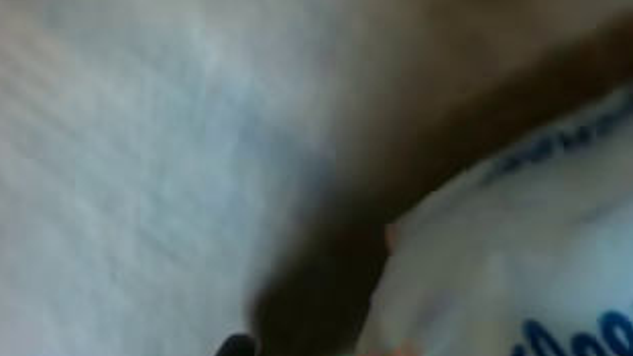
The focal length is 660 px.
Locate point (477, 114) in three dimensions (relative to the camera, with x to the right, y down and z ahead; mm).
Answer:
(19, -7, 77)

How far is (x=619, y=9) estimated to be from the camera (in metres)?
0.067

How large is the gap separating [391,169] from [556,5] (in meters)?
0.028

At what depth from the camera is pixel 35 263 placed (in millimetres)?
106

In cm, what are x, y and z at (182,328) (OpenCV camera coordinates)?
(-2.1, 2.3, 10.6)

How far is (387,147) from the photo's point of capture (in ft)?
0.268

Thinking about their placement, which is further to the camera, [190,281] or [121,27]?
[190,281]

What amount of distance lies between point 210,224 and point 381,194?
0.025 metres

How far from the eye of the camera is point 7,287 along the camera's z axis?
0.361 feet

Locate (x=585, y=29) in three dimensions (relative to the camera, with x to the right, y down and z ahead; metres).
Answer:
(0.029, -0.016, 0.069)

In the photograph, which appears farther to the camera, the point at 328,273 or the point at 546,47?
the point at 328,273

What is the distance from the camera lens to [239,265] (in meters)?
0.097

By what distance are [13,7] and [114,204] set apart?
3.0 centimetres

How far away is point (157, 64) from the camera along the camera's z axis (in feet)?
0.270

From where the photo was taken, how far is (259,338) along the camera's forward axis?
0.340ft

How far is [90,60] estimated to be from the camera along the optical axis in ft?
0.275

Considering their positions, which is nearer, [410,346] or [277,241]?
[410,346]

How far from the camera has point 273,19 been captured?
0.076m

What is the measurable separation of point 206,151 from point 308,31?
0.074ft
